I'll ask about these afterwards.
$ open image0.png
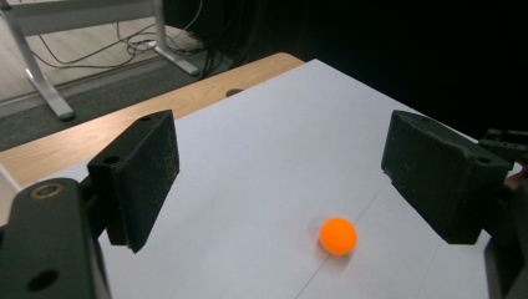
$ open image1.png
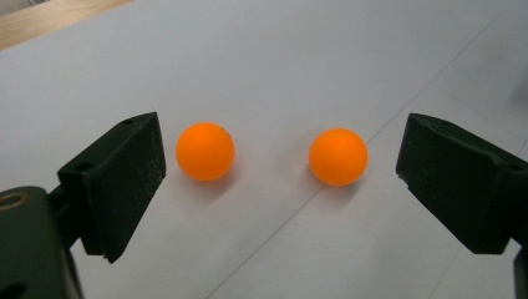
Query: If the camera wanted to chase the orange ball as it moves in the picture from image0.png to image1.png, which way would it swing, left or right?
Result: left
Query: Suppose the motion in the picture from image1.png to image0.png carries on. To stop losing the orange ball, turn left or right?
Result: right
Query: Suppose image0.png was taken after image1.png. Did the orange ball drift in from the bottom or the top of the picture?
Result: the top
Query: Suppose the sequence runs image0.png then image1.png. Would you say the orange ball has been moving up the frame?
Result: yes
